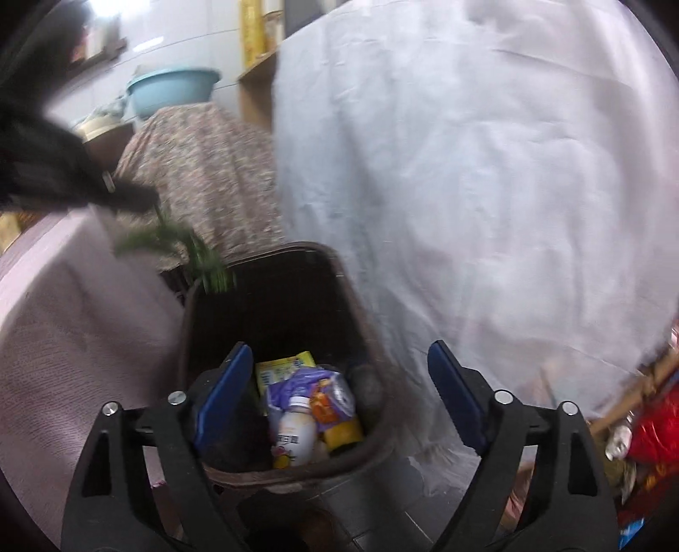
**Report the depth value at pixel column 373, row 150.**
278 mm.

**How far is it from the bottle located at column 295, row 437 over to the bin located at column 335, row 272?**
293 mm.

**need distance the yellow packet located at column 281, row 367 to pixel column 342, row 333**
146 mm.

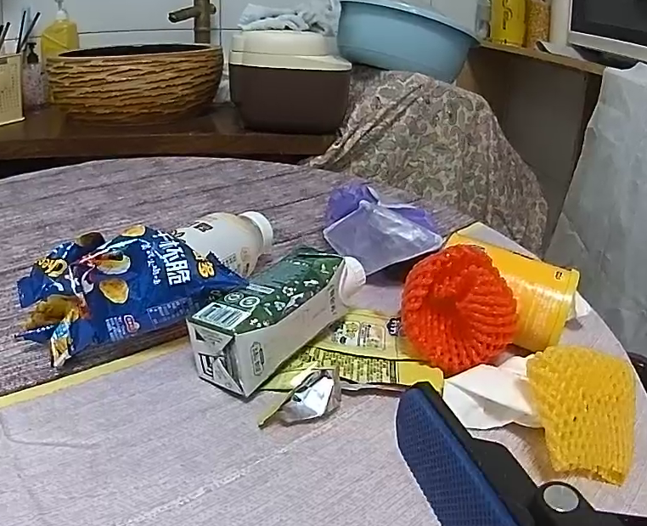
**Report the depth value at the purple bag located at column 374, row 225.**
430 mm.

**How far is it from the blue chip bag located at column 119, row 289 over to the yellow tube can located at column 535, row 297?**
286 mm.

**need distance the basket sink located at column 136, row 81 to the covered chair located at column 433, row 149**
584 mm.

